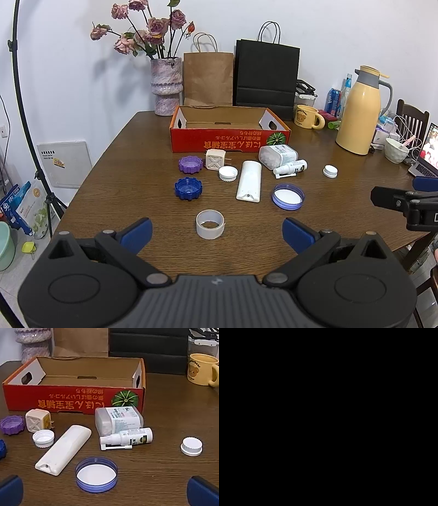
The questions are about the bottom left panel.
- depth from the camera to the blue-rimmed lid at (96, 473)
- about 39.7 cm
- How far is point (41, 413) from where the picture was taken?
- about 49.3 cm
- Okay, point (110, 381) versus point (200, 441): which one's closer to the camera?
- point (200, 441)
